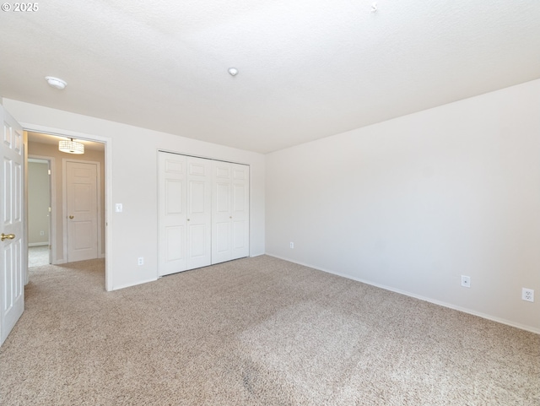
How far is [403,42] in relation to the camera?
154cm

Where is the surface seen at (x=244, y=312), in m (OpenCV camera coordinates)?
(-0.29, 1.22, 2.39)

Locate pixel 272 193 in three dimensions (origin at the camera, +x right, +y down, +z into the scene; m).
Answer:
(0.07, -0.21, 4.83)

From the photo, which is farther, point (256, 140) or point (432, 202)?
point (256, 140)

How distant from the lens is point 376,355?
173 cm

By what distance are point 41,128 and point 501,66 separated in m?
4.76

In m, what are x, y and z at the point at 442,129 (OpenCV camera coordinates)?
(2.04, -0.87, 2.54)

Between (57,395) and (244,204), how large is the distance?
3.66 metres

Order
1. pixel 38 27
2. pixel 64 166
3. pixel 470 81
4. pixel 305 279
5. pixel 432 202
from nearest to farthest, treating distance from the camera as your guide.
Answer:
pixel 38 27, pixel 470 81, pixel 432 202, pixel 305 279, pixel 64 166

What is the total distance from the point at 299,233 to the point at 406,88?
2.85 meters

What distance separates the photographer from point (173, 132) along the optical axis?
349cm

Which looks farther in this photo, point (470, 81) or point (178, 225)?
point (178, 225)

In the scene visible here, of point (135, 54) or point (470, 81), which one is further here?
point (470, 81)

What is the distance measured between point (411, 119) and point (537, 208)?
1523 millimetres

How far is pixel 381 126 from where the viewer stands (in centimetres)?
306

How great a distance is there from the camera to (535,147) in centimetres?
203

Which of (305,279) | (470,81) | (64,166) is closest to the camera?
(470,81)

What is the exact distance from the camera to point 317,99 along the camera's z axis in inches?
93.6

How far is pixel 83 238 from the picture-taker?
15.0 feet

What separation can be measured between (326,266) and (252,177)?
2417 millimetres

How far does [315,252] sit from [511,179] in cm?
267

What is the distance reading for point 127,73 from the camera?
1.91 metres

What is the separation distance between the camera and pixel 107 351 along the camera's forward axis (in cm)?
175
